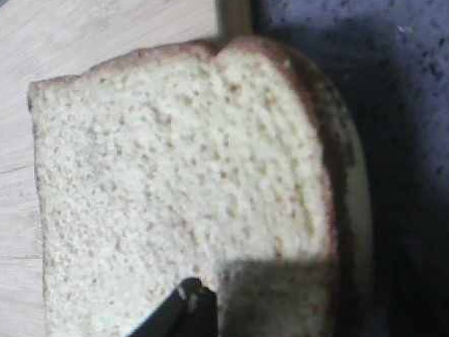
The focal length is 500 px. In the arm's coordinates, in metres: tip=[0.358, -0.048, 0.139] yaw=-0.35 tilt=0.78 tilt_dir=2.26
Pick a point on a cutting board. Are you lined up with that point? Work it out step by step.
Cutting board: at (108, 0)
Going straight down, the gripper lands at: (302, 312)
Gap right in the image ≈ -0.104 m
Gap up in the image ≈ 0.102 m
Image right, in the arm's axes = (cos(yaw), sin(yaw)) = (cos(-0.35), sin(-0.35)) = (0.939, -0.343)
Image up, in the arm's axes = (-sin(yaw), cos(yaw)) = (0.343, 0.939)
Move = gap right * image right + gap up * image up = -0.104 * (0.939, -0.343) + 0.102 * (0.343, 0.939) = (-0.063, 0.131) m
Target = tip + move = (0.358, -0.048) + (-0.063, 0.131) = (0.295, 0.083) m
Distance to move = sqrt((-0.063)^2 + 0.131^2) = 0.145 m
Lined up (within 0.02 m)? 0.145 >= 0.02, so no
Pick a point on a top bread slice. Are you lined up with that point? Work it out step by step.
Top bread slice: at (192, 159)
Going straight down, the gripper lands at: (302, 312)
Gap right in the image ≈ -0.034 m
Gap up in the image ≈ 0.038 m
Image right, in the arm's axes = (cos(yaw), sin(yaw)) = (cos(-0.35), sin(-0.35)) = (0.939, -0.343)
Image up, in the arm's axes = (-sin(yaw), cos(yaw)) = (0.343, 0.939)
Move = gap right * image right + gap up * image up = -0.034 * (0.939, -0.343) + 0.038 * (0.343, 0.939) = (-0.019, 0.047) m
Target = tip + move = (0.358, -0.048) + (-0.019, 0.047) = (0.339, -0.001) m
Distance to move = sqrt((-0.019)^2 + 0.047^2) = 0.051 m
Lined up (within 0.02 m)? 0.051 >= 0.02, so no
